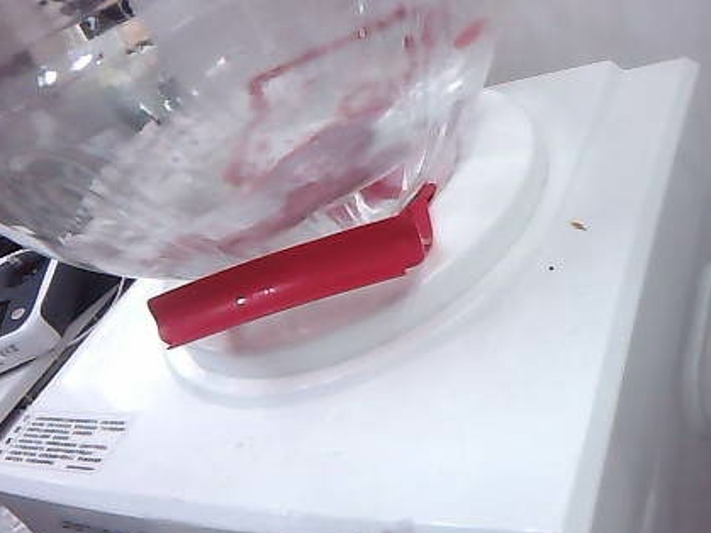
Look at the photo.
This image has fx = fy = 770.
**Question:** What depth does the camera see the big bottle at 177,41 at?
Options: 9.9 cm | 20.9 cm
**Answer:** 20.9 cm

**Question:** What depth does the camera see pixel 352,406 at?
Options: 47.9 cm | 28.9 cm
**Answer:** 28.9 cm

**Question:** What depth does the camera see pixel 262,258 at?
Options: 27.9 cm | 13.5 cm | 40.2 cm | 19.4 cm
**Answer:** 27.9 cm

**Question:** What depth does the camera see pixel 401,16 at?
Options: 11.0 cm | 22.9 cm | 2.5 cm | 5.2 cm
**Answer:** 22.9 cm

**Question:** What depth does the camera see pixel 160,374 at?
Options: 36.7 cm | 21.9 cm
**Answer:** 36.7 cm

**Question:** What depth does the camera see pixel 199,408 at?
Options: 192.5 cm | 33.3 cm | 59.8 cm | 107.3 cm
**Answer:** 33.3 cm

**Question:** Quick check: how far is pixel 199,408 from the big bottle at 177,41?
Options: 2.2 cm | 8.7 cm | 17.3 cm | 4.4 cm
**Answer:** 17.3 cm

